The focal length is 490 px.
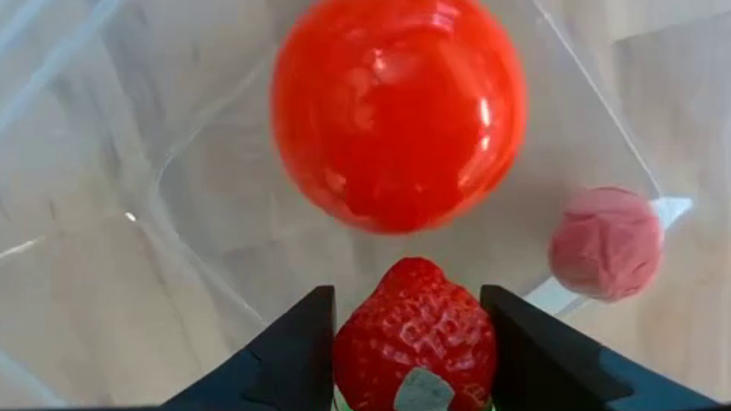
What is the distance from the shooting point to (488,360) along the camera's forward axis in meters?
0.087

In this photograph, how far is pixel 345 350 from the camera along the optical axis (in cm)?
8.8

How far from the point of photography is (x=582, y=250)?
4.80 inches

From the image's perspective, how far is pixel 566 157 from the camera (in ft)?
0.454

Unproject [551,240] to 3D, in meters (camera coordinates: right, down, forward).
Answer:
(0.050, 0.009, 0.132)

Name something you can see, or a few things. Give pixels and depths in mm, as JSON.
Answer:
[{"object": "red ball", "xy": [397, 103], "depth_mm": 88}, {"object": "strawberry", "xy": [414, 334], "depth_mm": 85}]

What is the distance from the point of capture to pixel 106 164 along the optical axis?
0.427 ft

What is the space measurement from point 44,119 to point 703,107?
17.8 cm

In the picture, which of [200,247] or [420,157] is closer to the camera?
[420,157]

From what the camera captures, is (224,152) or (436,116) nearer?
(436,116)

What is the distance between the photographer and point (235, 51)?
0.124 metres

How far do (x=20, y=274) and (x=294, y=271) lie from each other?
7.9 cm

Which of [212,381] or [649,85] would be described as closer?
[212,381]

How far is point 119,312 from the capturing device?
0.468ft

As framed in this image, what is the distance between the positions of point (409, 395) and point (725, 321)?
13.5cm

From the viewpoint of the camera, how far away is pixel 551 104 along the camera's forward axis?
134mm

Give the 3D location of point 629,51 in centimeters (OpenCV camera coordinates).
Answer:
(7.0, -4.1, 13.1)

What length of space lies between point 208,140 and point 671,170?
0.132 m
